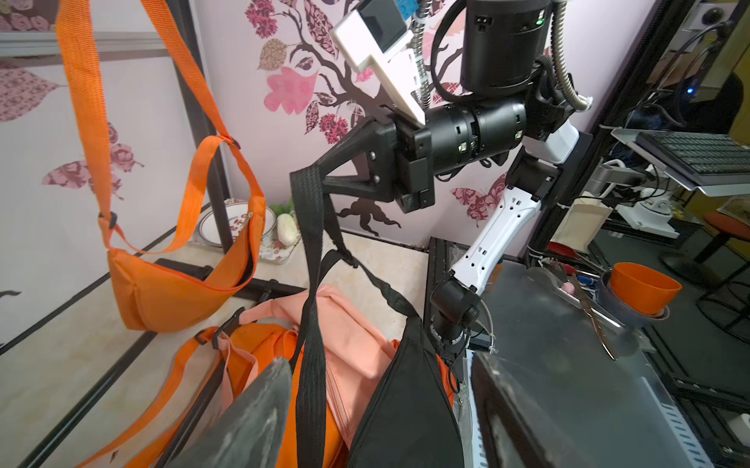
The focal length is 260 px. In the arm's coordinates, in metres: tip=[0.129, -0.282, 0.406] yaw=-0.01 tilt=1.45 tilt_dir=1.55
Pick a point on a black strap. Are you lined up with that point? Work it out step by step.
Black strap: pixel (313, 205)
Where the gripper would land if it went straight down: below the picture
Error right in the picture ≈ -0.050 m
Error up in the picture ≈ 0.136 m
Picture right, in the arm's axes = (cos(yaw), sin(yaw)) = (cos(-0.01), sin(-0.01)) = (1.000, -0.010)
Picture up, in the arm's axes = (-sin(yaw), cos(yaw)) = (0.010, 1.000)
Move = error right × picture right + error up × picture up = -0.050 × (1.000, -0.010) + 0.136 × (0.010, 1.000) = (-0.049, 0.137) m
New position = tip + move = (0.129, -0.282) + (-0.049, 0.137) = (0.080, -0.145) m
Length of the move = √((-0.049)² + 0.137²) = 0.145 m
Lined up (within 0.02 m)? 0.145 ≥ 0.02, so no
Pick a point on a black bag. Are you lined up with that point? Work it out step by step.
Black bag: pixel (407, 431)
Where the gripper would land if it went straight down: below the picture
Error right in the picture ≈ 0.079 m
Error up in the picture ≈ 0.104 m
Picture right, in the arm's axes = (cos(yaw), sin(yaw)) = (cos(-0.01), sin(-0.01)) = (1.000, -0.010)
Picture up, in the arm's axes = (-sin(yaw), cos(yaw)) = (0.010, 1.000)
Move = error right × picture right + error up × picture up = 0.079 × (1.000, -0.010) + 0.104 × (0.010, 1.000) = (0.080, 0.103) m
New position = tip + move = (0.129, -0.282) + (0.080, 0.103) = (0.209, -0.179) m
Length of the move = √(0.080² + 0.103²) = 0.130 m
Lined up (within 0.02 m)? 0.130 ≥ 0.02, so no
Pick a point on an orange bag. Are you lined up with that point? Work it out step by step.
Orange bag: pixel (165, 301)
Where the gripper would land if it went straight down: below the picture
Error right in the picture ≈ -0.271 m
Error up in the picture ≈ 0.194 m
Picture right, in the arm's axes = (cos(yaw), sin(yaw)) = (cos(-0.01), sin(-0.01)) = (1.000, -0.010)
Picture up, in the arm's axes = (-sin(yaw), cos(yaw)) = (0.010, 1.000)
Move = error right × picture right + error up × picture up = -0.271 × (1.000, -0.010) + 0.194 × (0.010, 1.000) = (-0.269, 0.197) m
New position = tip + move = (0.129, -0.282) + (-0.269, 0.197) = (-0.140, -0.085) m
Length of the move = √((-0.269)² + 0.197²) = 0.333 m
Lined up (within 0.02 m)? 0.333 ≥ 0.02, so no
